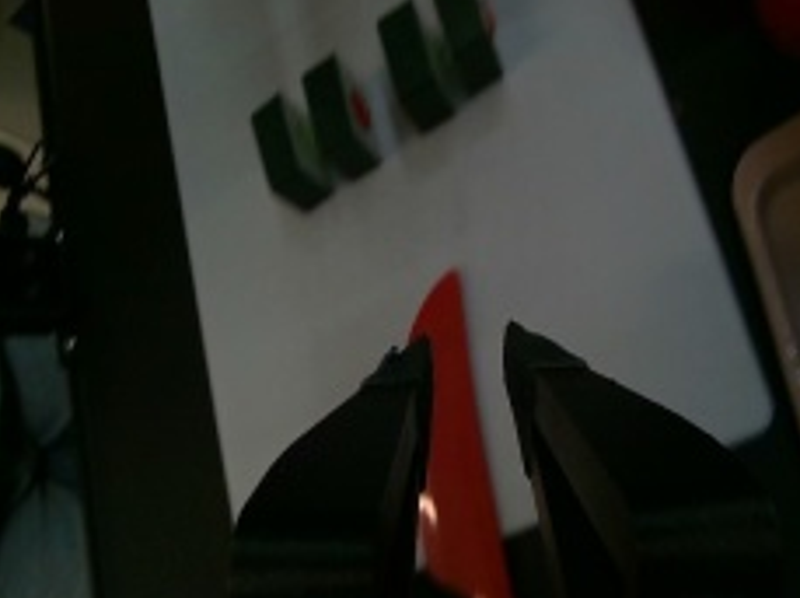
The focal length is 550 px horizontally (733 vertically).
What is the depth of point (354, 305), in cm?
28.9
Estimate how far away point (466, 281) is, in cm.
27.2
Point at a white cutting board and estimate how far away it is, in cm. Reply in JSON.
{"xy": [567, 201], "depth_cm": 26.2}
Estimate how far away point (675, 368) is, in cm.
23.9
